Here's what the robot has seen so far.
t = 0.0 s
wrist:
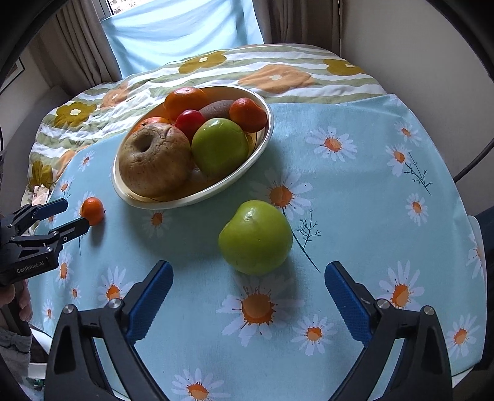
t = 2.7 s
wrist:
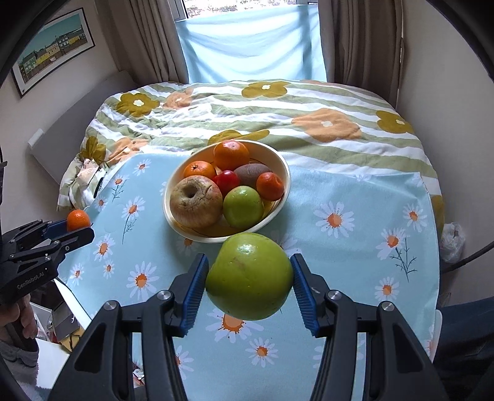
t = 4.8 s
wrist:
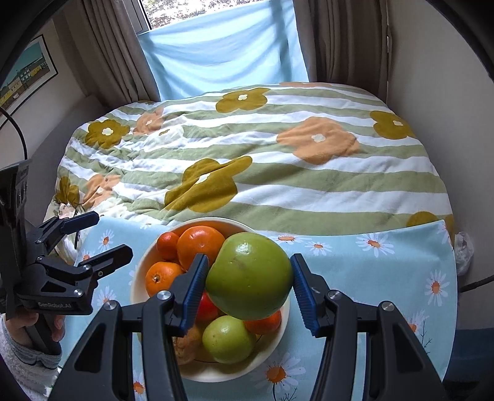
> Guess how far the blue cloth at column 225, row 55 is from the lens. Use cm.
~97.1 centimetres.
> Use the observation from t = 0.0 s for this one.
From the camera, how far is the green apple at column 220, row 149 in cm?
~15.2 centimetres.
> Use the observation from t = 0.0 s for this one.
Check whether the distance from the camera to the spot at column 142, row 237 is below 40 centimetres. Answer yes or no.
Yes.
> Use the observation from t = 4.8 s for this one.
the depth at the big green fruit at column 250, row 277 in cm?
~9.4 centimetres.
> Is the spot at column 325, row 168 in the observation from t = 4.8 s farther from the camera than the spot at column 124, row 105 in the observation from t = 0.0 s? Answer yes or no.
No.
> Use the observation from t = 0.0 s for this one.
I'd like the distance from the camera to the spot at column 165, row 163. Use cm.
~13.7 centimetres.
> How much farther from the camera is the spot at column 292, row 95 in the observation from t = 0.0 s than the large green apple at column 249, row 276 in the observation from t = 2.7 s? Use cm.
44.2 centimetres.
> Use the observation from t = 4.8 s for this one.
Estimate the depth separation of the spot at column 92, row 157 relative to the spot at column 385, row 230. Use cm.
~41.4 centimetres.
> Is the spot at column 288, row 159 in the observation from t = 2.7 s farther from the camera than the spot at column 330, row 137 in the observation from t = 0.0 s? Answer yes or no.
Yes.
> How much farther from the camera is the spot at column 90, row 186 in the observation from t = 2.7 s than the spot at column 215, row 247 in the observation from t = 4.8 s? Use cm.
53.9 centimetres.
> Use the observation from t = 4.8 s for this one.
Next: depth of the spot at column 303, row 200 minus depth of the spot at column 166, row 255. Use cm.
~27.1 centimetres.
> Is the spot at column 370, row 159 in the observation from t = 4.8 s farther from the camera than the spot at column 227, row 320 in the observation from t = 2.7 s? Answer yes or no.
Yes.
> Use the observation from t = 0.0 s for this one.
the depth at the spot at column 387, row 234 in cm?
~14.6 centimetres.
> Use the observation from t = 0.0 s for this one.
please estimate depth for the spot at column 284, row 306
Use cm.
~13.5 centimetres.
